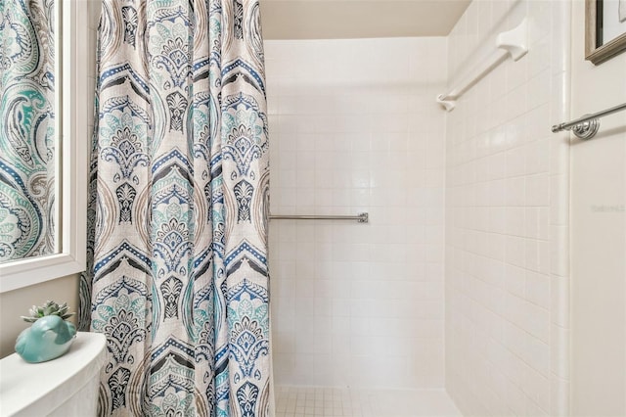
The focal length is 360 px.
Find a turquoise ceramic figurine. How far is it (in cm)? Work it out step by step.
Location: (46, 333)
Edges: (25, 360), (67, 305)
Span in the image = sqrt((67 - 25)^2 + (360 - 305)^2) = 69 px
Physical span: about 12.0 cm
Depth = focal length * physical span / span in the image = 360 * 12.0 / 69 = 62.6 cm
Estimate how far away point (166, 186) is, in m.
0.787
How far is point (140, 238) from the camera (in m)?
0.803
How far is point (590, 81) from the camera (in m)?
0.747
